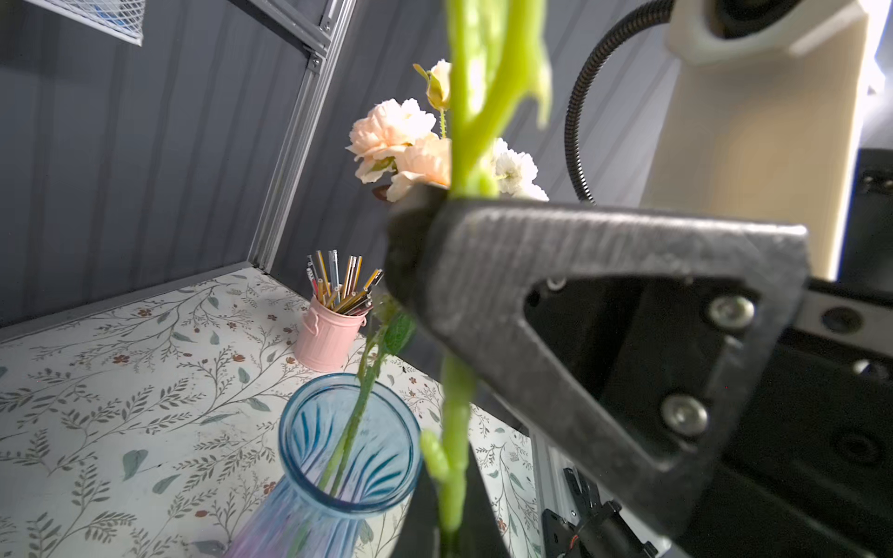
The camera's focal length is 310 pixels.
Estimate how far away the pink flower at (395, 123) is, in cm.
23.9
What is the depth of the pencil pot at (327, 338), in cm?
50.1
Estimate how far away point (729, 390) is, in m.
0.061
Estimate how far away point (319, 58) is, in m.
0.601
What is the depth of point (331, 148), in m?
0.668
